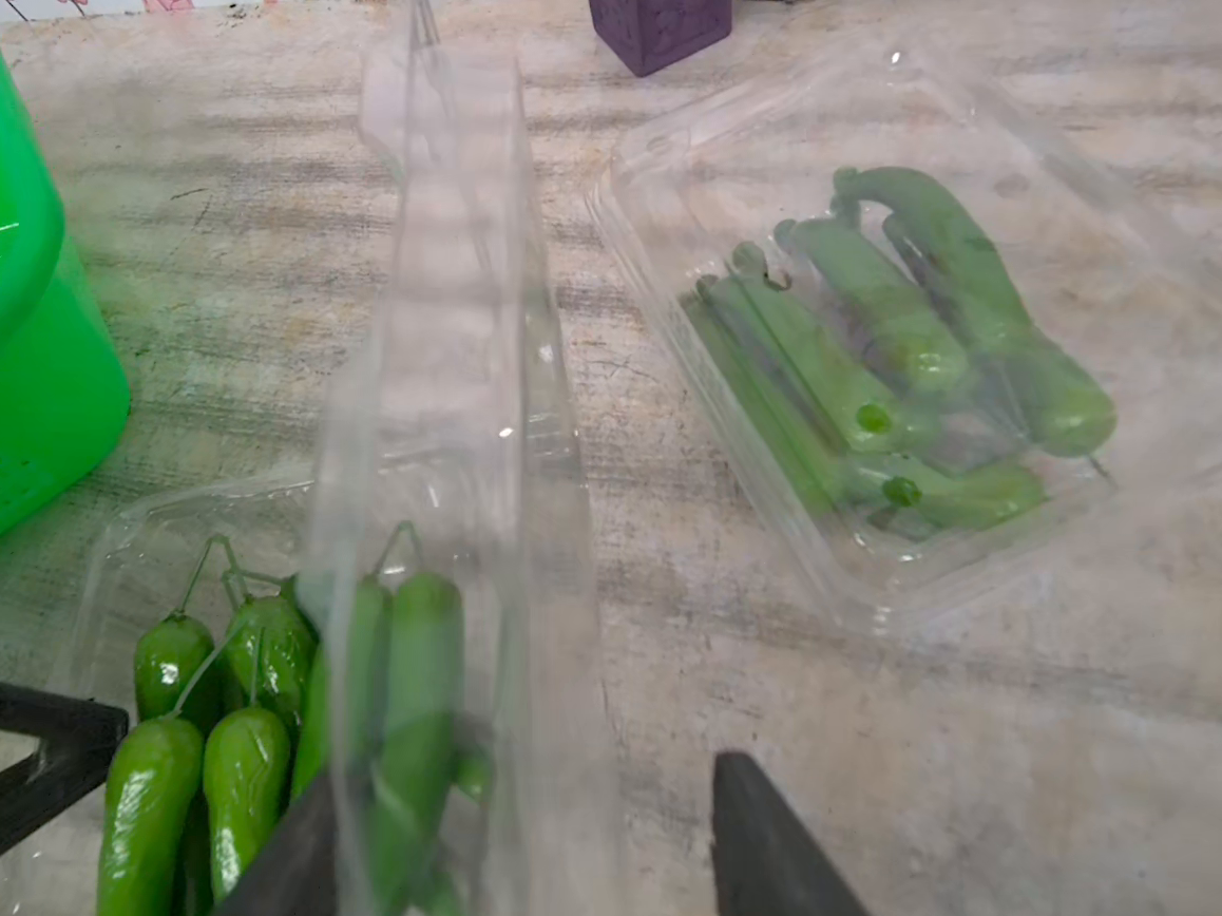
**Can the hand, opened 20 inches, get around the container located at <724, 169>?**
yes

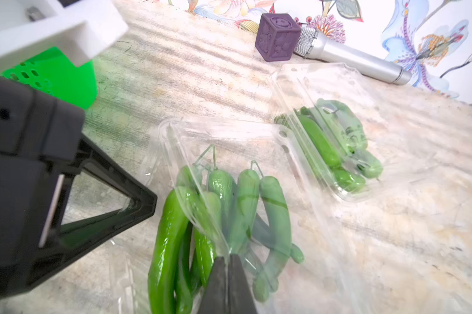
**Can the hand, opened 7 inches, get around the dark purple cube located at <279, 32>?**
yes

